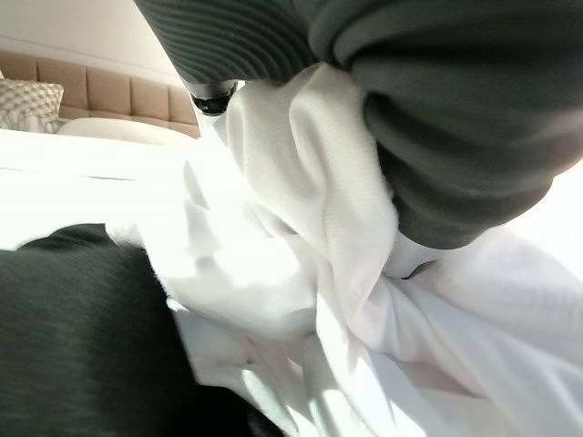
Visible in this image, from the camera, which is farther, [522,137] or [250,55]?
[250,55]

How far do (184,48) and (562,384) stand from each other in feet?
0.46

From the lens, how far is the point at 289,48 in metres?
0.07

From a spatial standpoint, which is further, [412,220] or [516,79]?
[412,220]

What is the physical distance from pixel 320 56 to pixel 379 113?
0.73 inches

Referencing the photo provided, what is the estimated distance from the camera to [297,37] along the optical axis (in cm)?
6.6

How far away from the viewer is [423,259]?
0.08 m

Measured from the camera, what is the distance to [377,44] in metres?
0.05

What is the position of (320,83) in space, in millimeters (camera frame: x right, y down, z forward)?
(4, -36, 66)

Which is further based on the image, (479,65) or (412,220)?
(412,220)

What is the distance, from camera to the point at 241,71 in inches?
3.10

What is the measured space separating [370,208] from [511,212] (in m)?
0.03

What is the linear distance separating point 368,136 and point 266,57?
0.04 m

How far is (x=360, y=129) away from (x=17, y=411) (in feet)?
0.36

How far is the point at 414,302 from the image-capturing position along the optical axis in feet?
0.28

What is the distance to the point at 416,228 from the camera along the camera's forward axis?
0.232ft

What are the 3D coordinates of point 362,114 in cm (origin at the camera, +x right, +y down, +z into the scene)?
(1.4, -2.8, 6.5)

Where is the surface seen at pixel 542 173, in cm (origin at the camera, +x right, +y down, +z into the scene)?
(5.1, -1.4, 6.2)

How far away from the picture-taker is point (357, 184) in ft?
0.22

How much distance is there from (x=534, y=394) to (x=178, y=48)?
0.445 feet

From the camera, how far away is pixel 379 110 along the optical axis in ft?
0.20
